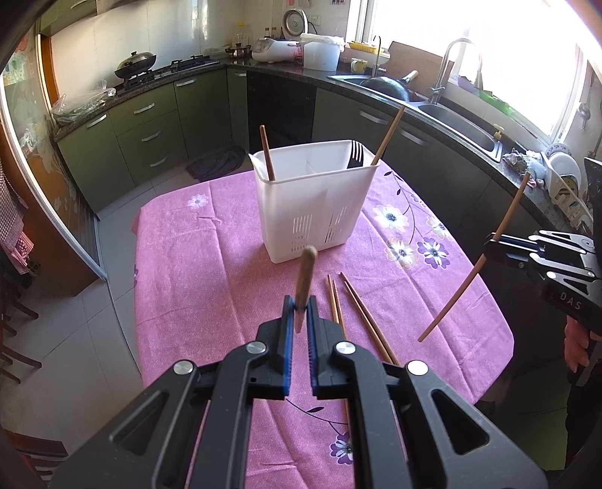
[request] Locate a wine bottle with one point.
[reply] This photo doesn't show any wine bottle.
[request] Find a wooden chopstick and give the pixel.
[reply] (305, 280)
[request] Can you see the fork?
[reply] yep
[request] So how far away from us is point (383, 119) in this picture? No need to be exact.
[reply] About 73 cm.
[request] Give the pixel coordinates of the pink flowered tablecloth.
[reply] (188, 263)
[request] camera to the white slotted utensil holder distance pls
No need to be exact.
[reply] 26 cm or so.
